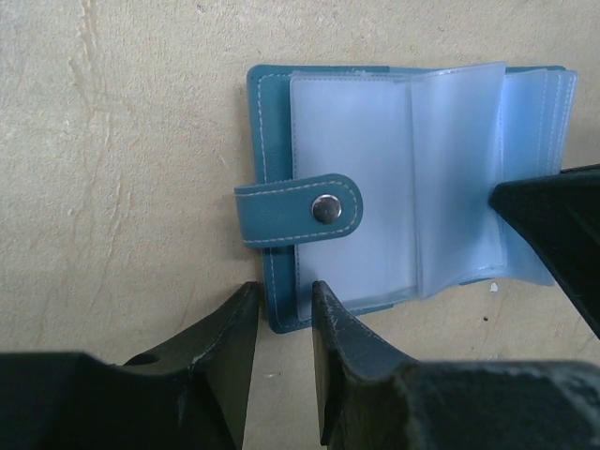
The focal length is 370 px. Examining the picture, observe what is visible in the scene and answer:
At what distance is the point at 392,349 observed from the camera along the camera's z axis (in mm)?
79

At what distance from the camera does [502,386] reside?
0.031 meters

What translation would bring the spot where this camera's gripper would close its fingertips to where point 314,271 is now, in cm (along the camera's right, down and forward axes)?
(1.2, -0.7, 0.0)

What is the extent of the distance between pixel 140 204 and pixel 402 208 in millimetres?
105

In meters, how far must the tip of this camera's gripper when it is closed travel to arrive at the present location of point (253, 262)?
0.017

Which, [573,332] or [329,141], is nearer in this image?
[329,141]

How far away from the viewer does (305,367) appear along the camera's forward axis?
0.167 m

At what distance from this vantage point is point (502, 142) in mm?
167

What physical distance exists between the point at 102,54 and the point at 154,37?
18 mm

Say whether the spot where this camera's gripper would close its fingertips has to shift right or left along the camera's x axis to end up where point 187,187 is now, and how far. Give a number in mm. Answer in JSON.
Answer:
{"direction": "left", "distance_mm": 35}

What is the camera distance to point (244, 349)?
0.353 ft

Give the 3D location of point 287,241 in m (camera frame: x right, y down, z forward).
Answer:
(-0.006, 0.004, 0.120)

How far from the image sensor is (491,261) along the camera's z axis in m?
0.177

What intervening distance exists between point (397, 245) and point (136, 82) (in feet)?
0.389

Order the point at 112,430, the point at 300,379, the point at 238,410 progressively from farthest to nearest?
the point at 300,379 > the point at 238,410 > the point at 112,430

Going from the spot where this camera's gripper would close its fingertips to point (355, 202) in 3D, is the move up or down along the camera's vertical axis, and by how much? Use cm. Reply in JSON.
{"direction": "up", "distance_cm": 3.3}

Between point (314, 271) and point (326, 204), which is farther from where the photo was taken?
point (314, 271)

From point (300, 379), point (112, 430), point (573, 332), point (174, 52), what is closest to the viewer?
point (112, 430)

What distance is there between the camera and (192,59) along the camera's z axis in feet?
0.422

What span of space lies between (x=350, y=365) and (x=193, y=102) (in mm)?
108

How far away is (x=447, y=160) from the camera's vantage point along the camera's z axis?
15.8 cm

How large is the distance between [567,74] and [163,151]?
170 mm

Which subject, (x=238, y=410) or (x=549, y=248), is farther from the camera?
(x=549, y=248)

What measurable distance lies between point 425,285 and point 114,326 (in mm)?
130

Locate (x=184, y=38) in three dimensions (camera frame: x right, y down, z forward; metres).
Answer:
(-0.042, -0.066, 0.127)

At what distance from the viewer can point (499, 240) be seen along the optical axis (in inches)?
6.94

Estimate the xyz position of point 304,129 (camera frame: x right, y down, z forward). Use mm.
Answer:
(0, -35, 131)
